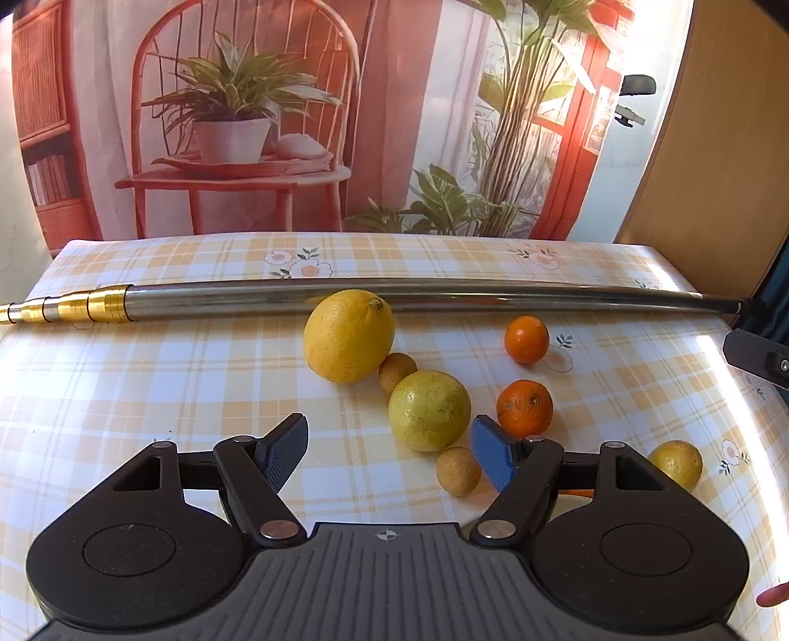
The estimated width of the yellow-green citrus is 0.047 m.
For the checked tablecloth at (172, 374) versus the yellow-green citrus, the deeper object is the checked tablecloth.
